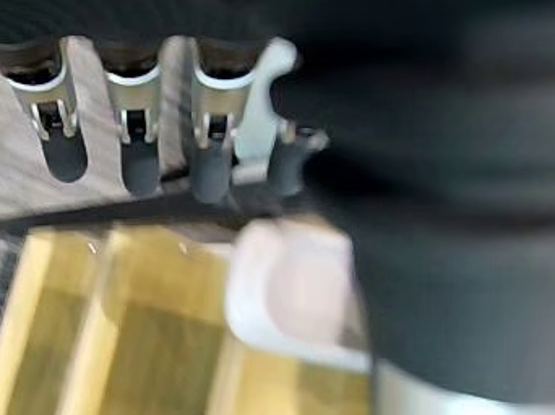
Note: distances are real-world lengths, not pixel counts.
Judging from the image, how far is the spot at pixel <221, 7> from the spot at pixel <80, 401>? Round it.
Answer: Roughly 44 centimetres.
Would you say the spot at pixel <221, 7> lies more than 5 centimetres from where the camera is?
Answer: Yes.
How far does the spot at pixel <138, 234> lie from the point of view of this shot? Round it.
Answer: Roughly 47 centimetres.
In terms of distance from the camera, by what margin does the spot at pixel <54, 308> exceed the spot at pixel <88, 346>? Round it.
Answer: Roughly 15 centimetres.
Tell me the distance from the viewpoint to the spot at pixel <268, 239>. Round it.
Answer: Roughly 33 centimetres.
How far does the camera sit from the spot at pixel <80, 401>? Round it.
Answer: Roughly 43 centimetres.
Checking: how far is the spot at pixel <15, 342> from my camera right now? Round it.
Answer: Roughly 56 centimetres.
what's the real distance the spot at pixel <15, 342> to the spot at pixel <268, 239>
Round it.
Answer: Roughly 40 centimetres.
